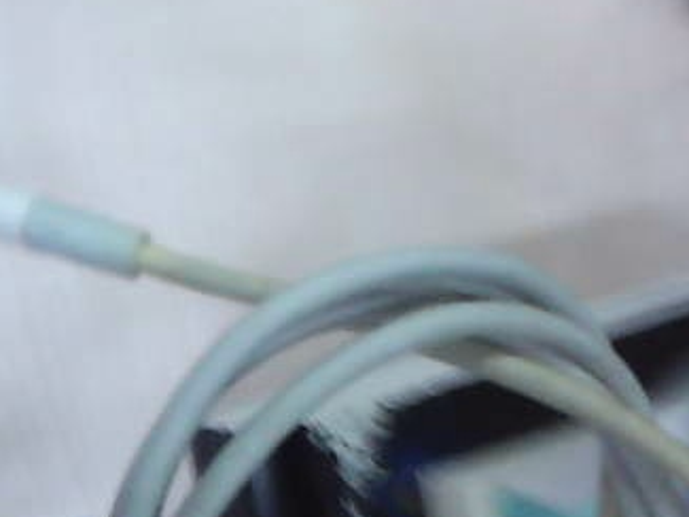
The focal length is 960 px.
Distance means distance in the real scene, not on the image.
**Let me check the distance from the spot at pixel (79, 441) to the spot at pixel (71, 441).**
0.2 centimeters

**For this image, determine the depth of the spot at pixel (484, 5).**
30.6 centimeters

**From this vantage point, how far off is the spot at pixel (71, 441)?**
24.3 centimeters

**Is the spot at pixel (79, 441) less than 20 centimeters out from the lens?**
no

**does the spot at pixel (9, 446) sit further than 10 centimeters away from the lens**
yes

